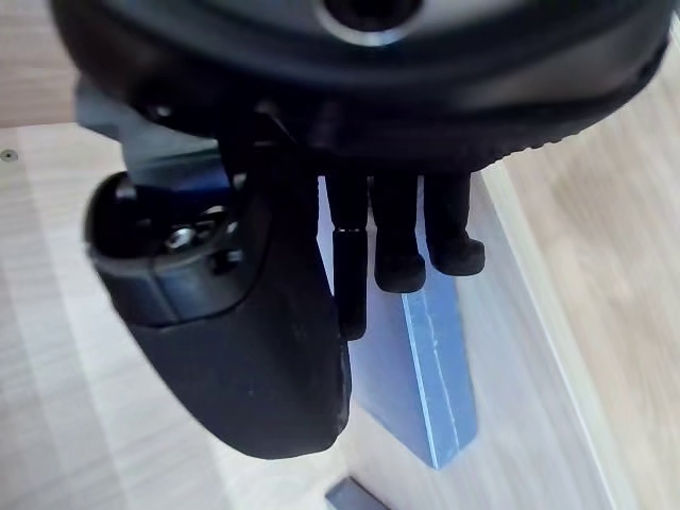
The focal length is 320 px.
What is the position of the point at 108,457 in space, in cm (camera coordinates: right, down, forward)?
(-22.4, 18.7, 29.8)

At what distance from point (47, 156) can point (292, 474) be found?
1.428ft

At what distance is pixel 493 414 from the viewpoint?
0.209 metres

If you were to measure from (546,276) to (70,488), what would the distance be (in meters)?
0.418

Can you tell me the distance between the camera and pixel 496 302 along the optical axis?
0.180 m

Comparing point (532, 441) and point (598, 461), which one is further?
point (532, 441)

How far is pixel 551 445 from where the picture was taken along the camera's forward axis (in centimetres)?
17.7

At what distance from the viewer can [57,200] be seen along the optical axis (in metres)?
0.312

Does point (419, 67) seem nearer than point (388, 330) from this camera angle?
Yes

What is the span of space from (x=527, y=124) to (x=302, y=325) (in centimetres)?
5.2

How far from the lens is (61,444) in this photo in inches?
11.10

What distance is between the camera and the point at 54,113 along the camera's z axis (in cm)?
30.7

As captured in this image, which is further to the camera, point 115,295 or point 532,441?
point 532,441

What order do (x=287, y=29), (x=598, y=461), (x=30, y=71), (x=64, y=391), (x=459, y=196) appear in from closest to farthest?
1. (x=287, y=29)
2. (x=459, y=196)
3. (x=598, y=461)
4. (x=30, y=71)
5. (x=64, y=391)

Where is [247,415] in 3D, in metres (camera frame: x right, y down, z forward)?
(-0.020, 0.032, 0.065)

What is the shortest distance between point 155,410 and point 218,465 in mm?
92

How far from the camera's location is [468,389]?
0.197 metres

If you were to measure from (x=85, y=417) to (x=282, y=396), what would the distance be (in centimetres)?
34.7

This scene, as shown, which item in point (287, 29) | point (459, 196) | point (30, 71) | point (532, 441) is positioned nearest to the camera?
point (287, 29)

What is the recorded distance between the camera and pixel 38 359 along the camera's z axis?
0.284 meters

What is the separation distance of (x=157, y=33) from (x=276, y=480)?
0.448 meters

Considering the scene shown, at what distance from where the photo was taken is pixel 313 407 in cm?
7.2

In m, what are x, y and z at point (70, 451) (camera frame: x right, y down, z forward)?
(-0.250, 0.174, 0.285)
